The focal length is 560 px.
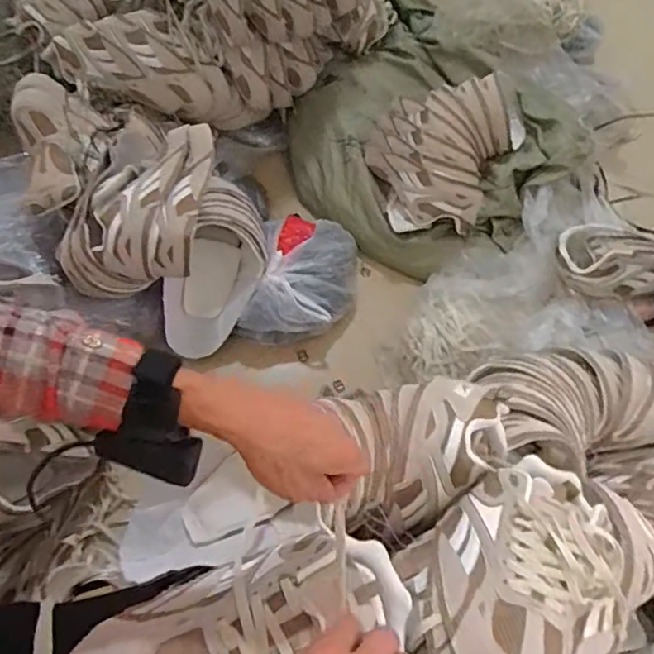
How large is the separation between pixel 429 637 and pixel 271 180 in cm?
104.1

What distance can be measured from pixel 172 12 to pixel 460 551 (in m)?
1.117

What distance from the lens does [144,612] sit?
1.473ft

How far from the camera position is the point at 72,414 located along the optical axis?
364 millimetres

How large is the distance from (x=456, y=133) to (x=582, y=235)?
0.323 meters

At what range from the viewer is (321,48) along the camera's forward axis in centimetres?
124.2

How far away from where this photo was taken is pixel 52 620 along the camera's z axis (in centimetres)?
46.3

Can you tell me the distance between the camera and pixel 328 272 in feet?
3.452

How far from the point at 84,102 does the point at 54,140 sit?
110mm

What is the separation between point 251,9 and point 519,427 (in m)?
0.867

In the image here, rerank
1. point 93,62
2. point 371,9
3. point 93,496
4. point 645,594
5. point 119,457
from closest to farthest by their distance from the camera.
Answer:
1. point 119,457
2. point 645,594
3. point 93,496
4. point 93,62
5. point 371,9

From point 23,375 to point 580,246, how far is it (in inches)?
41.49

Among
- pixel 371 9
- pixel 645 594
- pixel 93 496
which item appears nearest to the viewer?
pixel 645 594

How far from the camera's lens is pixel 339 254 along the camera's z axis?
3.553 feet

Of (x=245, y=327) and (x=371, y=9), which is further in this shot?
(x=371, y=9)

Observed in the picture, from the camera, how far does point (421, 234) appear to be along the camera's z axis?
42.83 inches

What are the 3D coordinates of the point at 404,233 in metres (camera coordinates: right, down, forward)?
(0.151, -0.186, 1.090)

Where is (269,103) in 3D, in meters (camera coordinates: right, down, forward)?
(-0.130, -0.508, 1.218)

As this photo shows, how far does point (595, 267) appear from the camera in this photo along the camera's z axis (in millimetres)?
1068

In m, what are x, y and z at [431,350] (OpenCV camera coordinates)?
(0.177, 0.038, 0.970)

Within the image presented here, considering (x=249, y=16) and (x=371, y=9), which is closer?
(x=249, y=16)

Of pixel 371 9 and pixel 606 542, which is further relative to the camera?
pixel 371 9

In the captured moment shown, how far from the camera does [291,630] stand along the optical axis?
0.436 m
